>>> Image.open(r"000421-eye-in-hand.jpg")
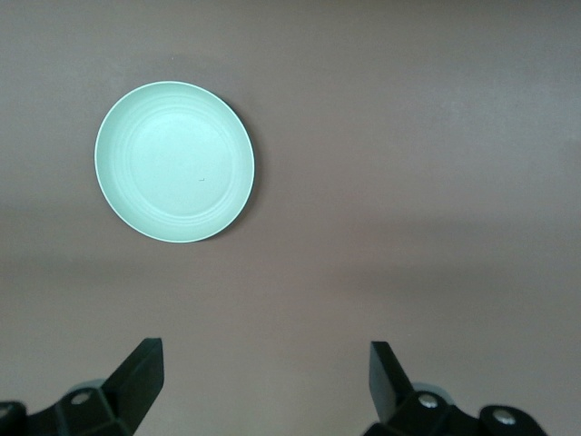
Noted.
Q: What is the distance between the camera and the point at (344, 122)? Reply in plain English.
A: 0.501 meters, roughly.
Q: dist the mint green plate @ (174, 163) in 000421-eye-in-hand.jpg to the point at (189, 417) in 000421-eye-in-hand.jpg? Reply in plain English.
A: Roughly 0.439 meters.
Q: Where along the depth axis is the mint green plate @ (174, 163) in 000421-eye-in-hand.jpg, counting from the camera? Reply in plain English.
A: It's about 0.513 meters away.
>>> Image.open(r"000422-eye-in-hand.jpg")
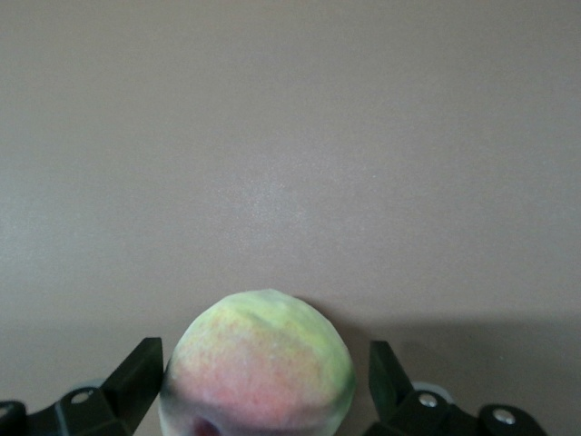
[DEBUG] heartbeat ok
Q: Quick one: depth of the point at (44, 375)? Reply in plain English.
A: The camera is 0.209 meters from the point at (44, 375).
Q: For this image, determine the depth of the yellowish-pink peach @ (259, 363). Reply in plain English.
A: Depth: 0.121 meters.
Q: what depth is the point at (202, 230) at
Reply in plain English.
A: The point at (202, 230) sits about 0.199 meters away.
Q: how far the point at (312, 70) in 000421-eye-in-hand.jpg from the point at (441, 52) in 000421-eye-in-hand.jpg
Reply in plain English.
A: That's roughly 0.179 meters.
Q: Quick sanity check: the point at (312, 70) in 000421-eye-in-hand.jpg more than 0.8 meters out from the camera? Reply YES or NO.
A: NO
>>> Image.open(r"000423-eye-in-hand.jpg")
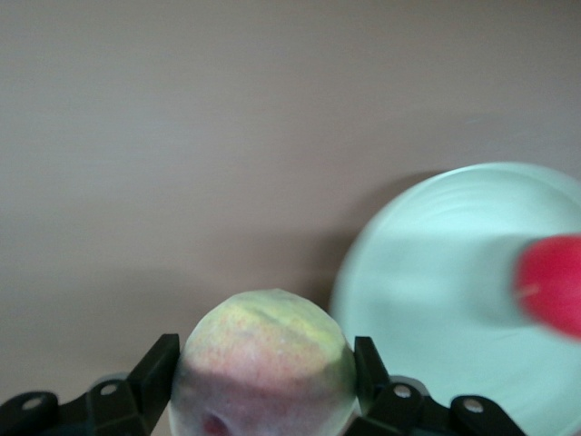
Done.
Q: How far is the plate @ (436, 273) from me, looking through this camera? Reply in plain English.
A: Approximately 0.273 meters.
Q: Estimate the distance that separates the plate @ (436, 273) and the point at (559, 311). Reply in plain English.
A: Close to 0.079 meters.
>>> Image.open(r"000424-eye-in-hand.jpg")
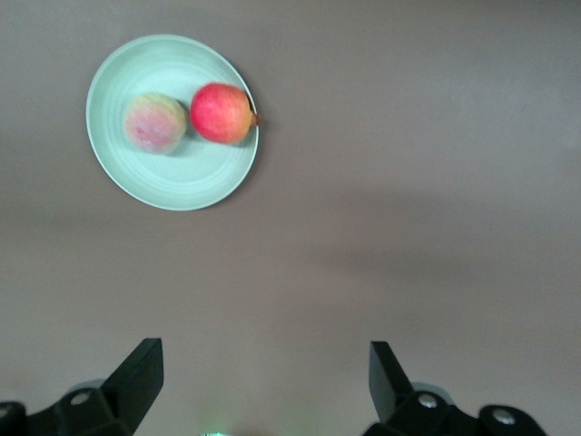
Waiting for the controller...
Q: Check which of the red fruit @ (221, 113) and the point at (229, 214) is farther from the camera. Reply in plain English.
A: The point at (229, 214) is the farther one.
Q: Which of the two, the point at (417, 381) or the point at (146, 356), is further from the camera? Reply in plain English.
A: The point at (417, 381), I'd say.
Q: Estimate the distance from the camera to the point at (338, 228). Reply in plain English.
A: Maybe 0.542 meters.
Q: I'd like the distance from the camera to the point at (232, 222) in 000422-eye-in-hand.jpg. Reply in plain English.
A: Looks like 0.196 meters.
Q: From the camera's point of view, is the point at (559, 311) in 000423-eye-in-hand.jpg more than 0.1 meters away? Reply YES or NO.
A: YES
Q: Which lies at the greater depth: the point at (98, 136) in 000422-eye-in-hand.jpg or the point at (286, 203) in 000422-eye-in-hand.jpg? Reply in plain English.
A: The point at (98, 136) in 000422-eye-in-hand.jpg is further away.
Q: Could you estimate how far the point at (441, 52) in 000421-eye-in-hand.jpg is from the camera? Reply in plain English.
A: 0.480 meters from the camera.
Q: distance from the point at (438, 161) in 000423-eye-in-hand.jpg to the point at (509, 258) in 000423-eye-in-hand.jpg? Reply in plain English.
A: My estimate is 0.096 meters.
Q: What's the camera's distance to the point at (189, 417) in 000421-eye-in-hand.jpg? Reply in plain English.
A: Roughly 0.609 meters from the viewpoint.
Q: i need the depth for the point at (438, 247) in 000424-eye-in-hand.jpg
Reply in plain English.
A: Estimated at 0.557 meters.
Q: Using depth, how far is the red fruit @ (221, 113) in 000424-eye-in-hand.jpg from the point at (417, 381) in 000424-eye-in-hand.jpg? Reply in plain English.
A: 0.566 meters or so.
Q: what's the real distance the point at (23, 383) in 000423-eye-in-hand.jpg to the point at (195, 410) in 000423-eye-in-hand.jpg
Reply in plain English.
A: approx 0.236 meters
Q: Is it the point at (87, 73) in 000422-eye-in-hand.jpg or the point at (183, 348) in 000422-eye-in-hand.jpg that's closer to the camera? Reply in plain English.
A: The point at (183, 348) in 000422-eye-in-hand.jpg is closer to the camera.
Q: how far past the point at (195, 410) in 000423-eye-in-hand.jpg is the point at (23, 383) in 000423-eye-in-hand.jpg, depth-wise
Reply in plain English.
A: by 0.148 meters
